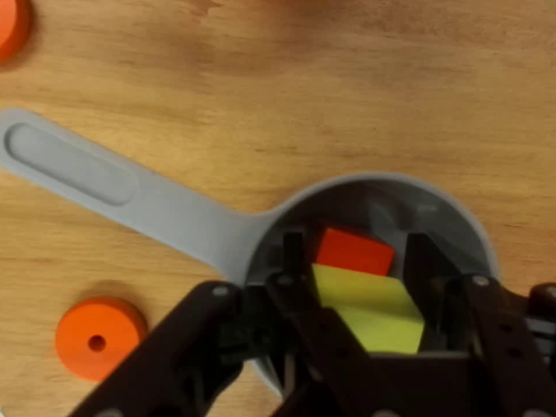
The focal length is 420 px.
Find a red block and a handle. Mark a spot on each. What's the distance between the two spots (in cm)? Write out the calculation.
Red block: pixel (369, 255), depth: about 16.7 cm
Handle: pixel (37, 149), depth: about 17.8 cm
Gap across the image: about 14.4 cm
Depth gap = 17.8 - 16.7 = 1.1 cm
Straight-line distance = sqrt(gap across the image^2 + depth gap^2) = sqrt(14.4^2 + 1.1^2) = 14.4 cm
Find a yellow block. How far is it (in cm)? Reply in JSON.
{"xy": [382, 322], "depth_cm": 13.9}
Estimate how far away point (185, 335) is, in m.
0.099
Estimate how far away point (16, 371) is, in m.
0.191
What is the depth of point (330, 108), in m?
0.185
